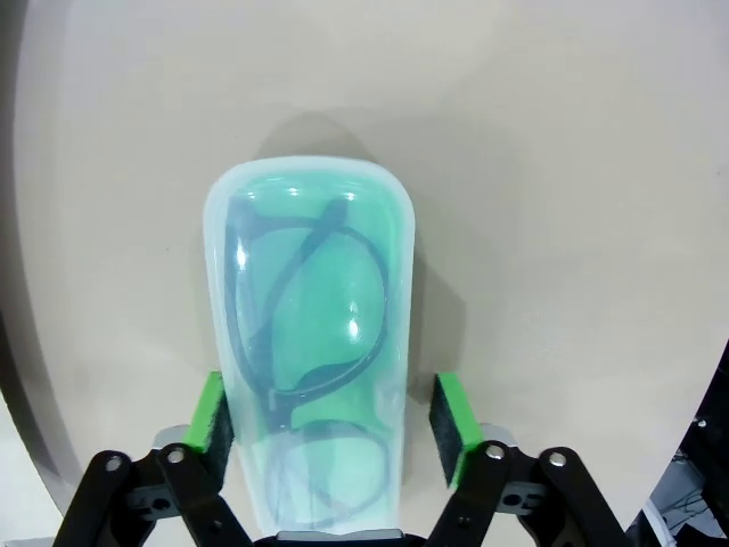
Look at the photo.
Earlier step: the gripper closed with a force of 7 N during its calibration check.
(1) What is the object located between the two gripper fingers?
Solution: It is a translucent, mint-green case with a pair of glasses inside.
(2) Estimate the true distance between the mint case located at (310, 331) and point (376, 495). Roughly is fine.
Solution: 3 in
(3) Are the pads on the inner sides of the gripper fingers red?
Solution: No, they are green and black.
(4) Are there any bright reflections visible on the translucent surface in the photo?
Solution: Yes, several small bright glints.
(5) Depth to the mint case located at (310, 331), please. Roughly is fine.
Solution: 5 in
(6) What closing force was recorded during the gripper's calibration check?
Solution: 7 N
